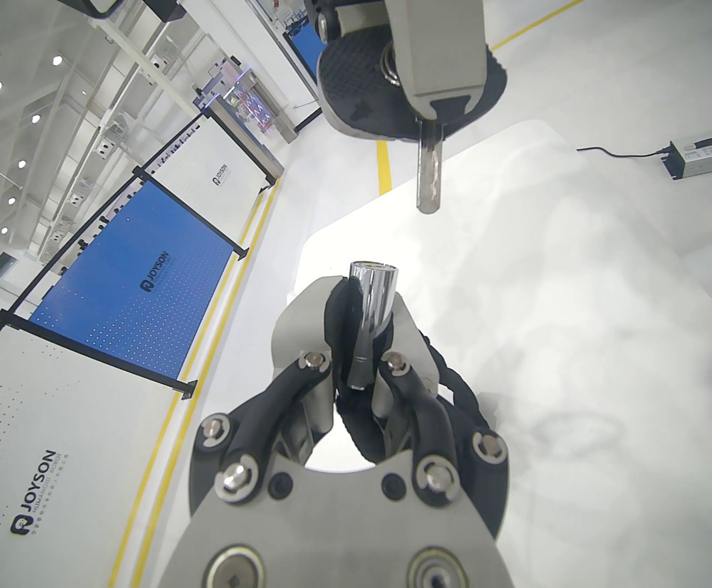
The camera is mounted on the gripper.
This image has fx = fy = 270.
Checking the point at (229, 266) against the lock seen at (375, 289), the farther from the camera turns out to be the point at (229, 266).
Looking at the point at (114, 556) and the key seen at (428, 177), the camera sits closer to the key seen at (428, 177).
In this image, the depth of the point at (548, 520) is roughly 0.21 m.
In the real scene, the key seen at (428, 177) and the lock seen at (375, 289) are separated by 0.04 m, point to point.
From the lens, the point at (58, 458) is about 1.38 m away.
